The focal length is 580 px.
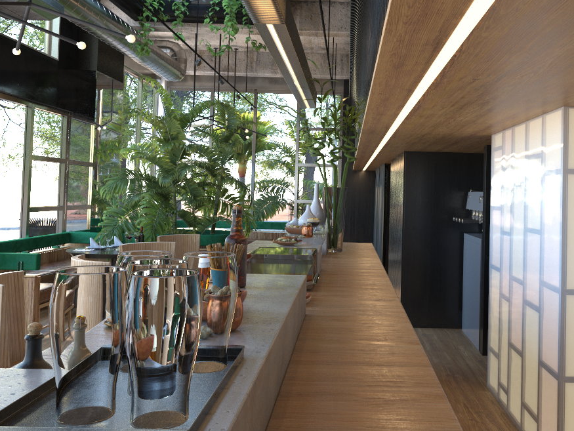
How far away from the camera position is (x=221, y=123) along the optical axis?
9454mm

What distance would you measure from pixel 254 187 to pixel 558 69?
11198mm

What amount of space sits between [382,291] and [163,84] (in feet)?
36.7

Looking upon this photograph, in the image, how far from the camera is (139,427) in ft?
2.74

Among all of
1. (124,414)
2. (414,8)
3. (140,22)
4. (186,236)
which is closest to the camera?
(124,414)

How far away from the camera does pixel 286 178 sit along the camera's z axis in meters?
13.1

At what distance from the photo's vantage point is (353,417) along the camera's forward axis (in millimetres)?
1266

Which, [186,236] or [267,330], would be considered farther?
[186,236]

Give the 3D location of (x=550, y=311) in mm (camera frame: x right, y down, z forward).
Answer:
(1480, 548, 3170)

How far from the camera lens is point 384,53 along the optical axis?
201cm

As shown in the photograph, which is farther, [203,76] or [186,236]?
[203,76]

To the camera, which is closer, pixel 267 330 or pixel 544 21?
pixel 267 330

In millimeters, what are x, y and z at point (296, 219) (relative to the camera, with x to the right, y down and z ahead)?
(78, 30, 4741)

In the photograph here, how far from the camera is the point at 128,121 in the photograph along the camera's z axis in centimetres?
1162

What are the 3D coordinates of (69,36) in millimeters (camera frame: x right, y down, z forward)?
(-3161, -2624, 8799)

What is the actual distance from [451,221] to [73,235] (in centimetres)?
560

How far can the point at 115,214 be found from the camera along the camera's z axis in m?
9.03

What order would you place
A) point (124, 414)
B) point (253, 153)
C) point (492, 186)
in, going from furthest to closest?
point (253, 153) → point (492, 186) → point (124, 414)

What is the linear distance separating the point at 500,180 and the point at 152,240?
567 cm

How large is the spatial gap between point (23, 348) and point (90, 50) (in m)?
7.08

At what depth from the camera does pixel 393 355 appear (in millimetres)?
1734

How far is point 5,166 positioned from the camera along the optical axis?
25.4ft

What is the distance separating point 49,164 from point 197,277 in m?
8.62
